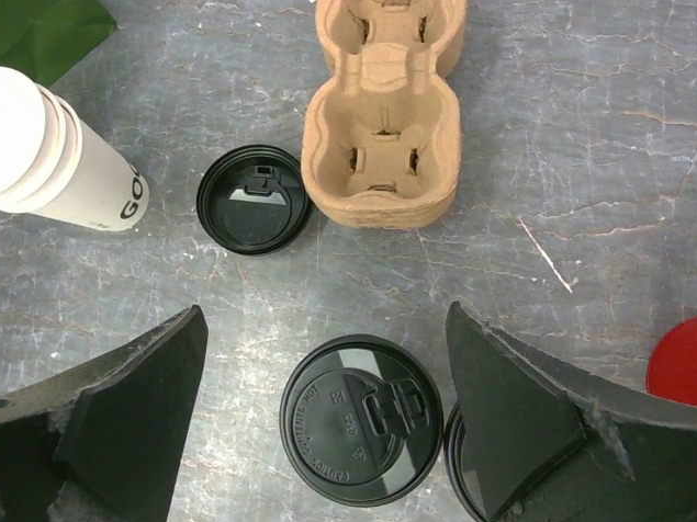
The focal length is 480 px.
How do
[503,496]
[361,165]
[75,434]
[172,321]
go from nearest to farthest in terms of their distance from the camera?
[75,434], [503,496], [172,321], [361,165]

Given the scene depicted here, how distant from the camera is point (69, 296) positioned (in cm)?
41.8

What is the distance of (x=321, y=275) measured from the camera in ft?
1.278

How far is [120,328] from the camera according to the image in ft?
1.330

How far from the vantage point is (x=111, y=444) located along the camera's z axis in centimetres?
8.3

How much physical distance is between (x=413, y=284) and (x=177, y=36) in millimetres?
332

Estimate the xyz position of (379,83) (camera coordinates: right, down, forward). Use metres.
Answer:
(0.021, -0.122, 0.328)

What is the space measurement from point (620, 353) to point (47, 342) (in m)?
0.471

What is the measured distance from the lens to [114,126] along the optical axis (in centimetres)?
44.6

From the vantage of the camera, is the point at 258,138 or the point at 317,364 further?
the point at 258,138

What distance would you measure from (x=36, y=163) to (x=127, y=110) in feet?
0.602

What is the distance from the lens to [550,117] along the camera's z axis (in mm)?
389

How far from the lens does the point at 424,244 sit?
1.256 feet

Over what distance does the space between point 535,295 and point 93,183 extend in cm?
34.0

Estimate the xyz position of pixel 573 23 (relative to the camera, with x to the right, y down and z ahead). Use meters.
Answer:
(0.187, -0.198, 0.401)

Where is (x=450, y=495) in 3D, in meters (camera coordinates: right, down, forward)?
(0.074, 0.170, 0.344)

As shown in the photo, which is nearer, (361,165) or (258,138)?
(361,165)

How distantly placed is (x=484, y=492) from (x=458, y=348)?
0.123 feet

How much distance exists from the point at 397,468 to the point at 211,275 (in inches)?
9.25

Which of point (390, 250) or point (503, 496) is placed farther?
point (390, 250)

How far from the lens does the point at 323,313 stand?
0.383m

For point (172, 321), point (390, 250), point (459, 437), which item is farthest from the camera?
point (390, 250)

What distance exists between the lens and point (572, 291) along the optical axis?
0.361 meters
